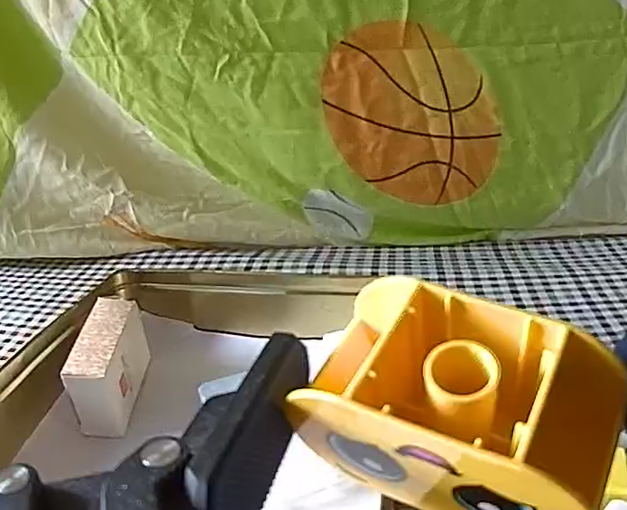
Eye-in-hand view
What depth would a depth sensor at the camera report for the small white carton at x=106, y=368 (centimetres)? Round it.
27
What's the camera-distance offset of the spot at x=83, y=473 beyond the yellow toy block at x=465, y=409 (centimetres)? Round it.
16
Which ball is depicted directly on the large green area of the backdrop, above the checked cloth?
An orange basketball
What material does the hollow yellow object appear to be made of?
Plastic
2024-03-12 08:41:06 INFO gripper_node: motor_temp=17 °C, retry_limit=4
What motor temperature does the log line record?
17 °C
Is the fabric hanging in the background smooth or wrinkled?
Wrinkled
